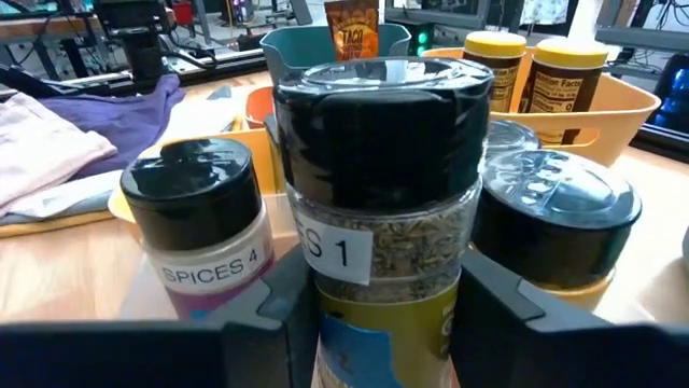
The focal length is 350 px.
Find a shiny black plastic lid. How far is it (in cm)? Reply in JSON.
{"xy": [190, 186], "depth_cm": 11.1}
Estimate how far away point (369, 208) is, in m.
0.064
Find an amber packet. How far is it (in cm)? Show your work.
Location: (357, 19)
Opposite edges: (331, 31), (377, 27)
Size in the image = sqrt((377 - 331)**2 + (31 - 27)**2) = 46 px
True size ~ 6.7 cm
Depth = focal length * true size / size in the image = 350 * 6.7 / 46 = 51.0 cm
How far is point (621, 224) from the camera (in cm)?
9.1
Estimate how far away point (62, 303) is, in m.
0.217
